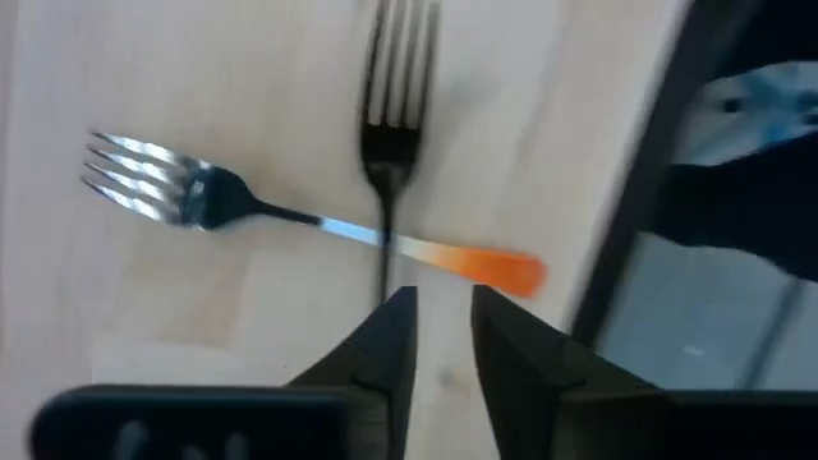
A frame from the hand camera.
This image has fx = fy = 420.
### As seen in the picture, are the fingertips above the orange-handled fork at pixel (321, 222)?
No.

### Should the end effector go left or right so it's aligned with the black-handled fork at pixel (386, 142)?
Left.

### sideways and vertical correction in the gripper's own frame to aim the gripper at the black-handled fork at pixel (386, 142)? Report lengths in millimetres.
19 mm left; 35 mm up.

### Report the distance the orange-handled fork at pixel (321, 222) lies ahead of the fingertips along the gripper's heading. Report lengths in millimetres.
Approximately 42 mm.

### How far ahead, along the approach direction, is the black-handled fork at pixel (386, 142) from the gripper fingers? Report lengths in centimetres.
Approximately 5.3 cm.

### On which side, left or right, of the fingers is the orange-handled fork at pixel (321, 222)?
Left.

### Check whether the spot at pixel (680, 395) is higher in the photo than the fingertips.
No.

